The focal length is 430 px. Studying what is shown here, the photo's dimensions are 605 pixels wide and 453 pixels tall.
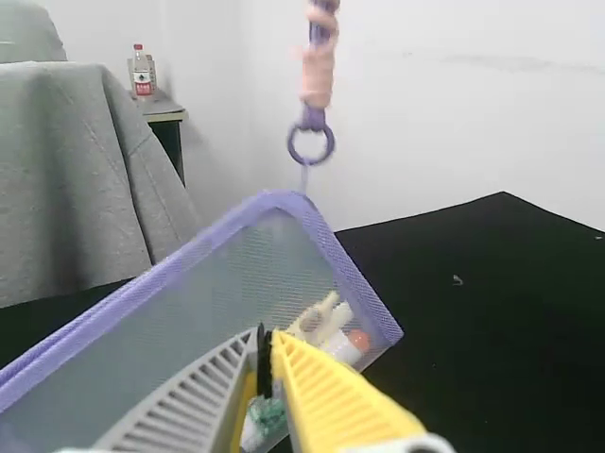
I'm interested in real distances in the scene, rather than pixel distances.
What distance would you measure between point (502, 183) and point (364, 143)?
18.27 inches

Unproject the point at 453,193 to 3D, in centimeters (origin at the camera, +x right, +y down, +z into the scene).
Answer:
(34.5, -6.2, 92.0)

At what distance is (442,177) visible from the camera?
940 mm

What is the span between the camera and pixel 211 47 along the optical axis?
172.7cm

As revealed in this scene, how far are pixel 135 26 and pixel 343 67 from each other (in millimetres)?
991

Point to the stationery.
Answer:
[326, 321]

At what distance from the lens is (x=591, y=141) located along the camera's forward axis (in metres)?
0.640

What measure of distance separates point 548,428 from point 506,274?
0.710 ft

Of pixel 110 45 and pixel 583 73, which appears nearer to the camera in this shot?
pixel 583 73

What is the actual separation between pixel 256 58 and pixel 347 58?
64.9 centimetres

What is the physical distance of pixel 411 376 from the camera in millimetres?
372

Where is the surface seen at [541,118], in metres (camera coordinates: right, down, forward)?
(0.410, -0.172, 0.708)

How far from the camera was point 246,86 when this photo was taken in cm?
179.8

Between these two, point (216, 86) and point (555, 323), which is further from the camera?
point (216, 86)

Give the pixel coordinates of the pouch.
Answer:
(170, 330)

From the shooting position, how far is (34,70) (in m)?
0.538

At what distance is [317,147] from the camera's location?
1463 mm

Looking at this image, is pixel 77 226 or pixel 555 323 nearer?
pixel 555 323

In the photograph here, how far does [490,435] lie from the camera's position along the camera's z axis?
32.2 cm
